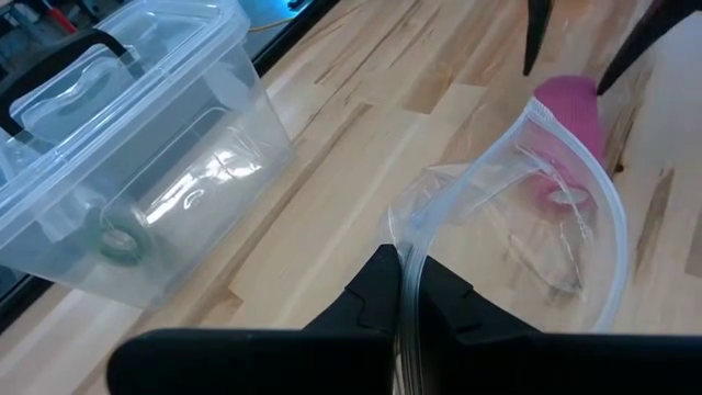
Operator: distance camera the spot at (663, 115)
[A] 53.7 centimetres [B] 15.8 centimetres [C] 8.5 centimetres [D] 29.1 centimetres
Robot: D
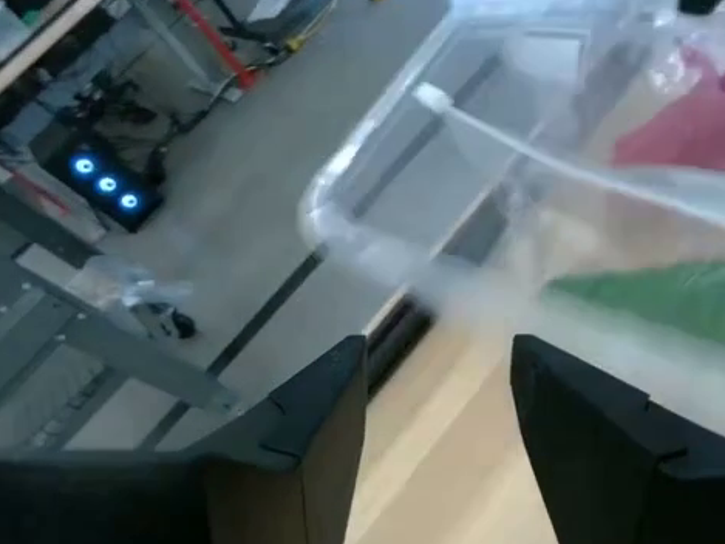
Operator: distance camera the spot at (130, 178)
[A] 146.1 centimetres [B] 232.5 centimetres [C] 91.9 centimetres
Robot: B
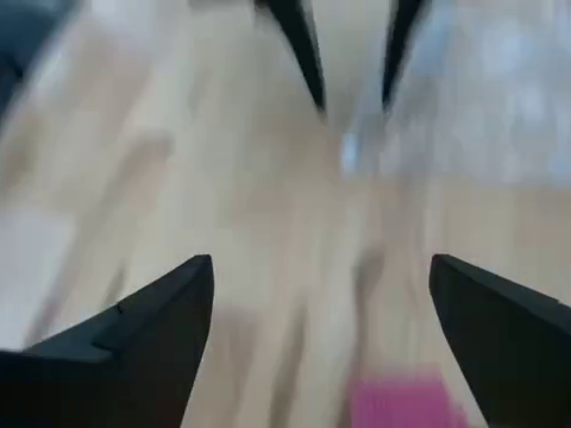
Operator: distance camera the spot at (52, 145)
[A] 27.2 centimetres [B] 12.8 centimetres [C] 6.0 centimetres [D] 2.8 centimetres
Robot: A
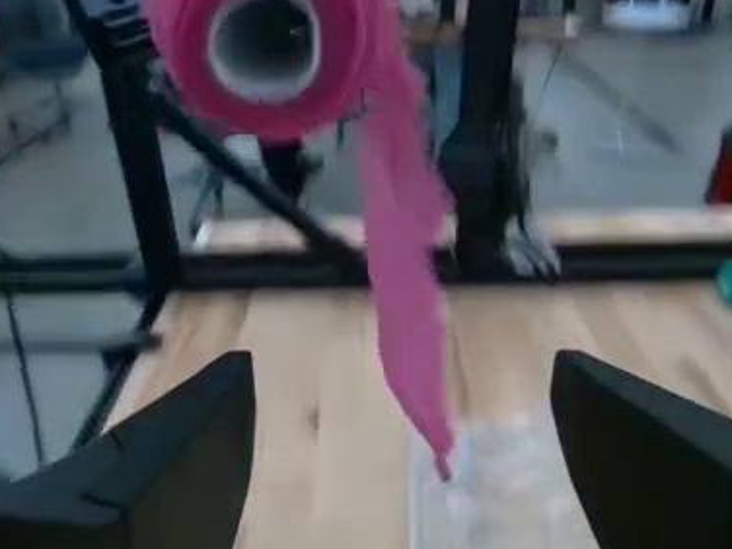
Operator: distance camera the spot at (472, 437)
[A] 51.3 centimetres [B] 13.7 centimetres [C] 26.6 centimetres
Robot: A
